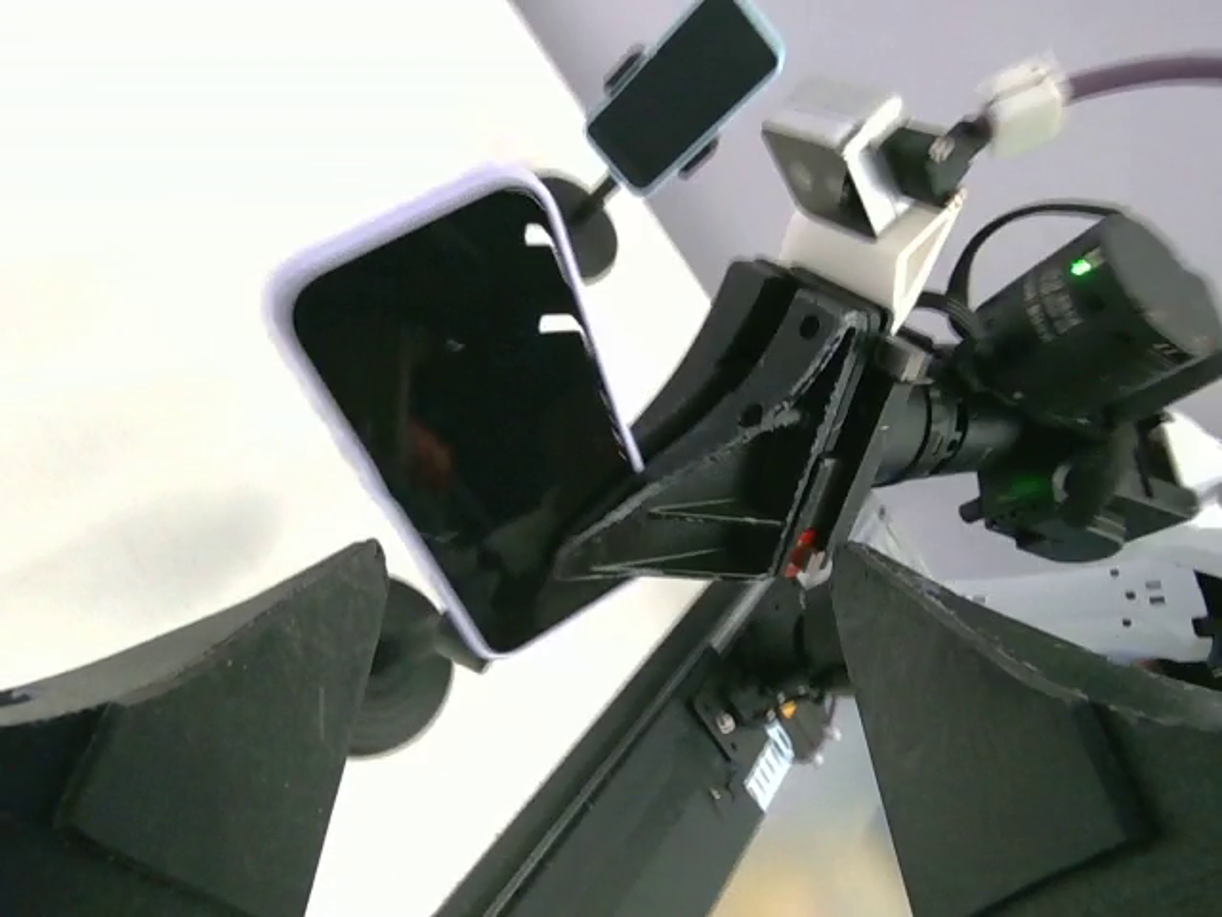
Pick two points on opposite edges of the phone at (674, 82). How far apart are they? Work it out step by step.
Physical size ≈ 7.3 cm
Edges: (646, 54), (719, 127)
Size in the image = √((719 − 646)² + (127 − 54)²) = 103 px
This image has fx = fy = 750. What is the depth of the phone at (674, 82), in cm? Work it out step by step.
Distance = focal length × physical size ÷ size in the image = 750 × 7.3 ÷ 103 = 53.2 cm
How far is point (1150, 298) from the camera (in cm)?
22.9
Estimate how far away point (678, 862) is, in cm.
55.2
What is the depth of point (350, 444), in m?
0.188
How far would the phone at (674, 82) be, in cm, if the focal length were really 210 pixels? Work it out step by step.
Distance = focal length × physical size ÷ size in the image = 210 × 7.3 ÷ 103 = 14.9 cm
